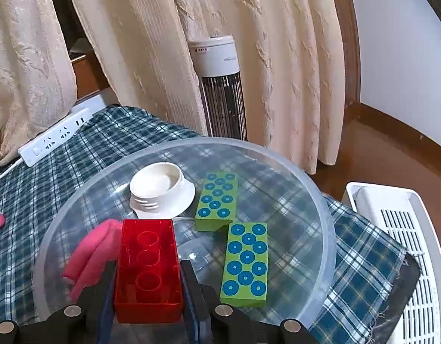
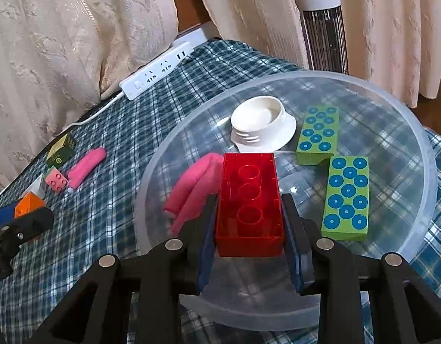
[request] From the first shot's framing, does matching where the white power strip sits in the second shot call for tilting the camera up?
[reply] No
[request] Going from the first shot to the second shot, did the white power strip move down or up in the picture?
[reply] Up
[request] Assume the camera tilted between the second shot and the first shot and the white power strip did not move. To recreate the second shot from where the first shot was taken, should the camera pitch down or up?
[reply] Down
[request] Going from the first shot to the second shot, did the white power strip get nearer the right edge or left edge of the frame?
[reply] Right edge
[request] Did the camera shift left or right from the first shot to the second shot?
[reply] Left
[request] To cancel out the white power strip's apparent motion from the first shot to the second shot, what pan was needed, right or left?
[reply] Right
